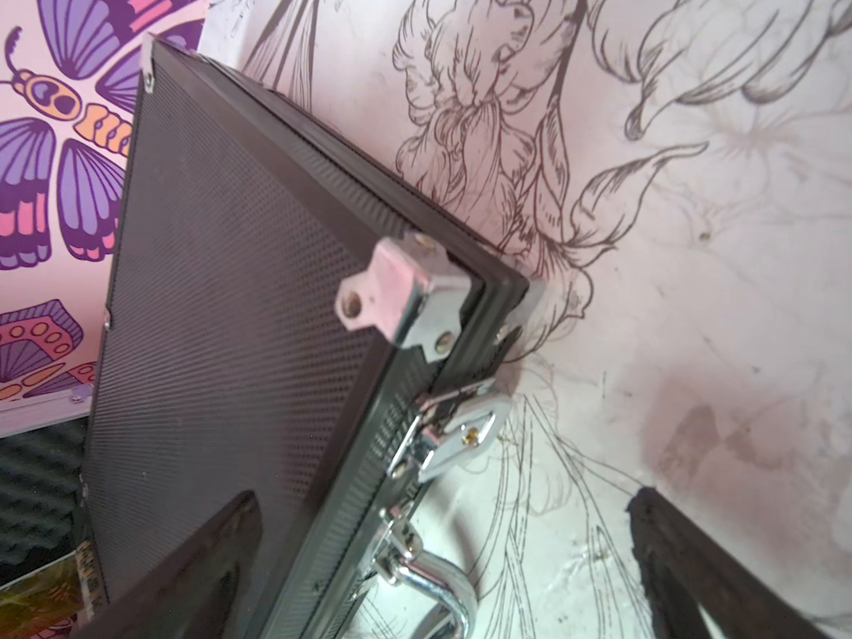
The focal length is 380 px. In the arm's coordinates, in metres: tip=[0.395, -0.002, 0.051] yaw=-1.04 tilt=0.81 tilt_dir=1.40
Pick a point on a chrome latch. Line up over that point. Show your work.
Chrome latch: at (458, 433)
Where the gripper would land: (524, 460)
Offset right in the picture ≈ -0.007 m
Offset up in the picture ≈ 0.014 m
Picture right, in the arm's axes = (cos(yaw), sin(yaw)) = (cos(-1.04), sin(-1.04)) = (0.506, -0.862)
Picture up, in the arm's axes = (-sin(yaw), cos(yaw)) = (0.862, 0.506)
Move = offset right * picture right + offset up * picture up = -0.007 * (0.506, -0.862) + 0.014 * (0.862, 0.506) = (0.009, 0.013) m
Target = tip + move = (0.395, -0.002) + (0.009, 0.013) = (0.404, 0.011) m
Distance to move = sqrt(0.009^2 + 0.013^2) = 0.016 m
Lined up already (within 0.02 m)? 0.016 < 0.02, so yes
